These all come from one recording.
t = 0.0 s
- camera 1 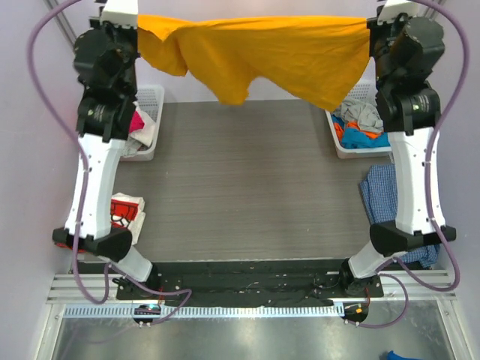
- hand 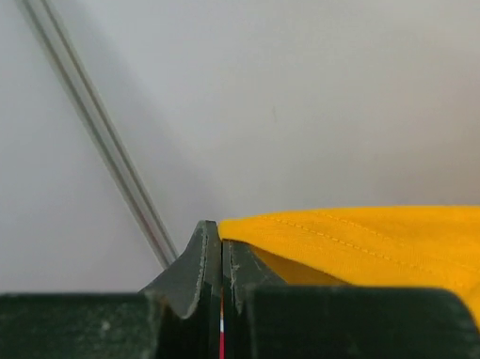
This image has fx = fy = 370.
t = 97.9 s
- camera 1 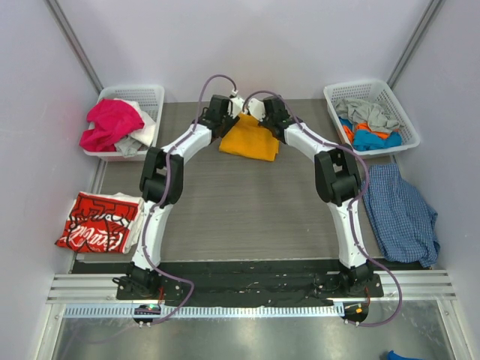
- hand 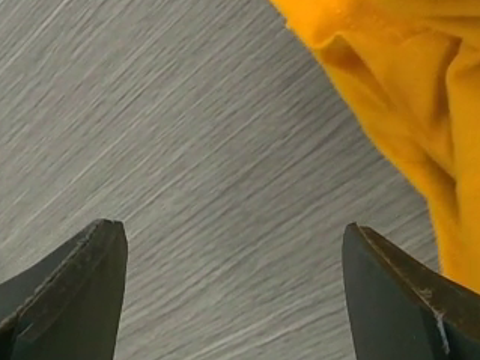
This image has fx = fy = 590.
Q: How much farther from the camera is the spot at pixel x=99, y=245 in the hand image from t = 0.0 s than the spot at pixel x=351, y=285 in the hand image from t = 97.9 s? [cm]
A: 41.0cm
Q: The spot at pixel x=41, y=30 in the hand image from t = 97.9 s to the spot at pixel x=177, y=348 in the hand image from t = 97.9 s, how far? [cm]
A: 15.8cm
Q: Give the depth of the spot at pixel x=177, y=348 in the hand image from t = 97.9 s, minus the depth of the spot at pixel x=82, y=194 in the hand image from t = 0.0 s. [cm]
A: -28.0cm
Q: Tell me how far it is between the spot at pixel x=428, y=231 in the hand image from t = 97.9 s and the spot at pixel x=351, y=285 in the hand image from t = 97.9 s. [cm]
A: 5.8cm
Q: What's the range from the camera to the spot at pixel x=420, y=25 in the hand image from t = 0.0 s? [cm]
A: 40.8cm
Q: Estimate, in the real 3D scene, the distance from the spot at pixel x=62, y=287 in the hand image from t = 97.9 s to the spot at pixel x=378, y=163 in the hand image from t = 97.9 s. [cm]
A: 12.4cm
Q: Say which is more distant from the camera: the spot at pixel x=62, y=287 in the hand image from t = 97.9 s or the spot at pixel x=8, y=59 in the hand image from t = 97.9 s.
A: the spot at pixel x=8, y=59 in the hand image from t = 97.9 s
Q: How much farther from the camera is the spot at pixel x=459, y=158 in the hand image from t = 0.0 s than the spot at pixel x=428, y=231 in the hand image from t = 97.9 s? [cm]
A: 29.7cm
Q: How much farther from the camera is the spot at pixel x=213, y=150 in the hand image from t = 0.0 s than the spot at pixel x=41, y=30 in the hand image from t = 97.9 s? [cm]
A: 28.4cm
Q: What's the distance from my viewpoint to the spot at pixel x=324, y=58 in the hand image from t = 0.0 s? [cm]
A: 44.9cm
